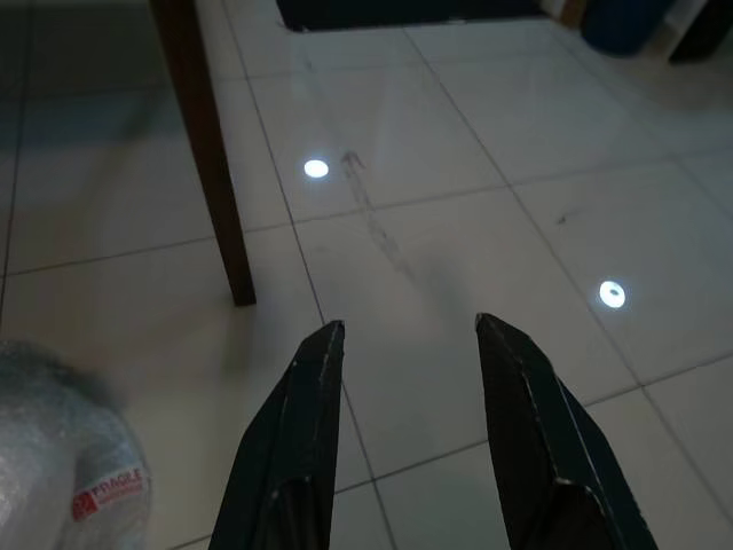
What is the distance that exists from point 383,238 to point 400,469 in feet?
1.566

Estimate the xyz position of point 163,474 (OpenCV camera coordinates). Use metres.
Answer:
(-0.331, 0.316, 0.750)

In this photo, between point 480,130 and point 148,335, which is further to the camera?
point 480,130

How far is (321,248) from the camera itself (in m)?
1.012

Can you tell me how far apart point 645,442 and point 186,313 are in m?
0.882

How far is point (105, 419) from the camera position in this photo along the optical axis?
0.757 meters

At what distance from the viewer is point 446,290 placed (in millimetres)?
984

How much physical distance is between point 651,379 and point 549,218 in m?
0.421

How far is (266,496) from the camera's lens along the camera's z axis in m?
0.068

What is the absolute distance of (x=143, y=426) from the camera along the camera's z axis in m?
0.784

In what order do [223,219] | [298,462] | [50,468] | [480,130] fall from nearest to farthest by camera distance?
[298,462]
[50,468]
[223,219]
[480,130]

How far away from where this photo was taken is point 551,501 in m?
0.070

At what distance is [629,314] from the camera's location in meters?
1.001

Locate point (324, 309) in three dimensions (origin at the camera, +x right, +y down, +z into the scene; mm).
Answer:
(-91, 66, 932)

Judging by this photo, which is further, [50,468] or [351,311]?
[351,311]

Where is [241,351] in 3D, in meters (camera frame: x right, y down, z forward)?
(-0.239, 0.138, 0.872)

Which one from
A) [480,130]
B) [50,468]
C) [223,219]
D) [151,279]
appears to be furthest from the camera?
[480,130]

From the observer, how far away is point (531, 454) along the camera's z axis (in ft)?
0.249

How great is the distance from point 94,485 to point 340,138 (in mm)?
907

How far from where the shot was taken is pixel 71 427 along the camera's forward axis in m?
0.655

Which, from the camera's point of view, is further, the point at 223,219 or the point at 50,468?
the point at 223,219

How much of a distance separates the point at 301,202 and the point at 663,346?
2.718 ft

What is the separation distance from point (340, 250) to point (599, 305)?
1.853 feet
